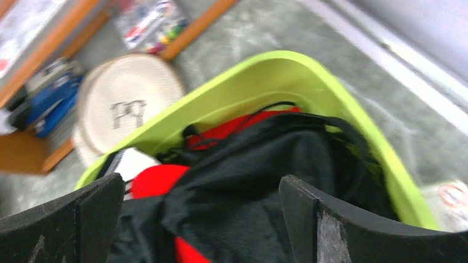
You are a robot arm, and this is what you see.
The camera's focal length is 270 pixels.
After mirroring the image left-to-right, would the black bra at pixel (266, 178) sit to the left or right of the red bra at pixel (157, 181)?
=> left
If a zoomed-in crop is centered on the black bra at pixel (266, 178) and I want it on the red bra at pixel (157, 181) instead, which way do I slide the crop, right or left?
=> left
